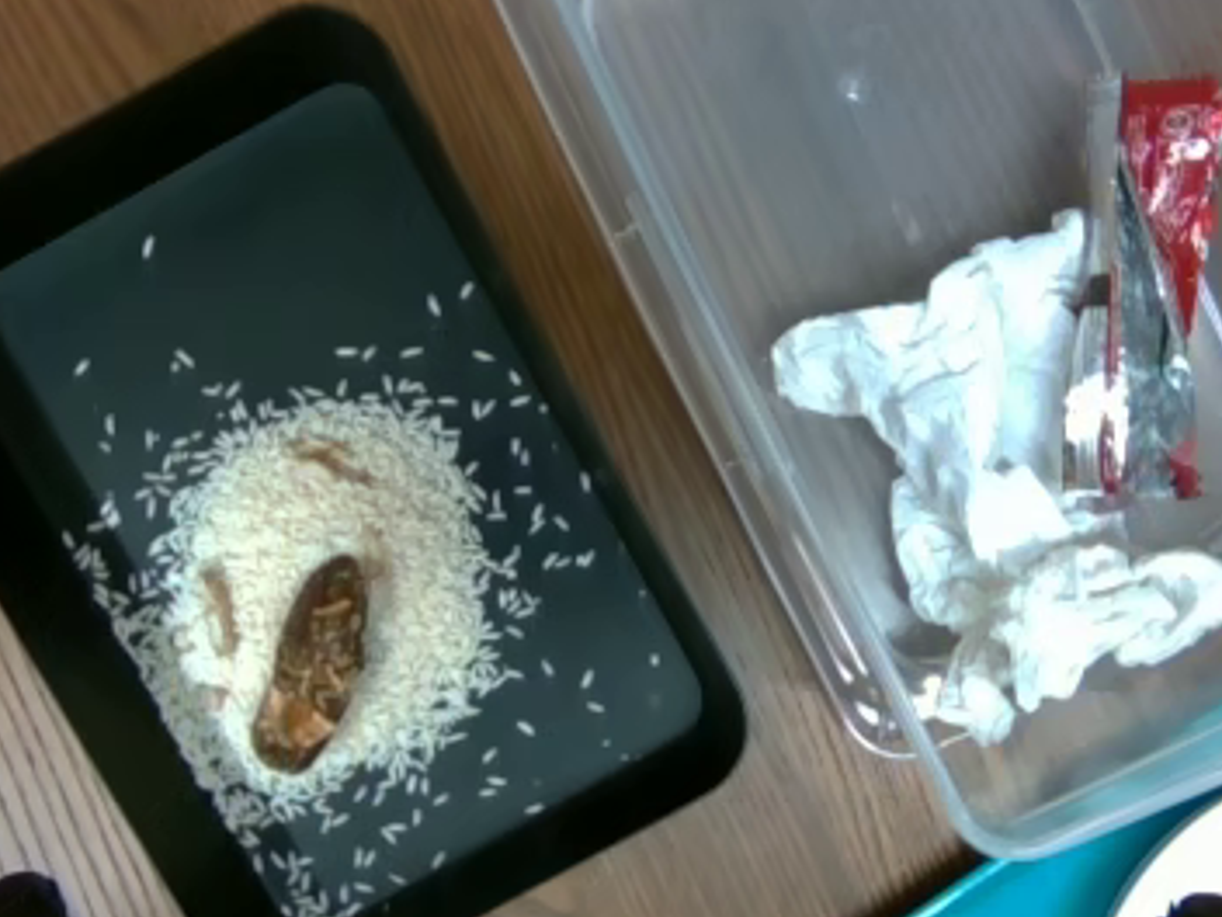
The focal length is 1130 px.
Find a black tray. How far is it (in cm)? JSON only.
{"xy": [147, 279], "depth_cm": 36.9}
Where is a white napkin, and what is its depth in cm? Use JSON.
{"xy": [980, 470], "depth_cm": 33.7}
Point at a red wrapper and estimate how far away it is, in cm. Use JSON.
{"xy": [1164, 175], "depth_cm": 33.5}
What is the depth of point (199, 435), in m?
0.373
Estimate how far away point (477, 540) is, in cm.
38.1
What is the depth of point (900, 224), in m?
0.379
